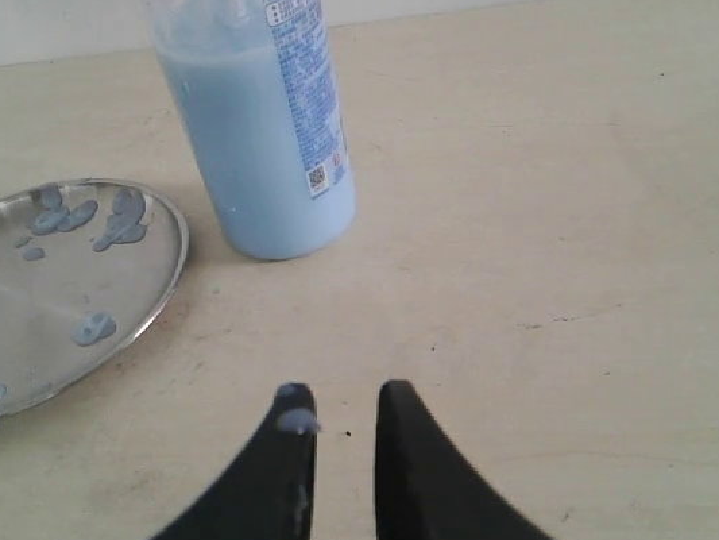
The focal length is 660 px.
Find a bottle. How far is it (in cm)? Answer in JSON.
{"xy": [265, 143], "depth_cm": 33.8}
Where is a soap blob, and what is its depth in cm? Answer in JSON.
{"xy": [297, 421], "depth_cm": 9.9}
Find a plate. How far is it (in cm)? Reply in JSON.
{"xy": [0, 305], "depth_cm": 39.2}
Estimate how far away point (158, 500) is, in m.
0.281
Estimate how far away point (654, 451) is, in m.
0.262
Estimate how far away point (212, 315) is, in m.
0.361
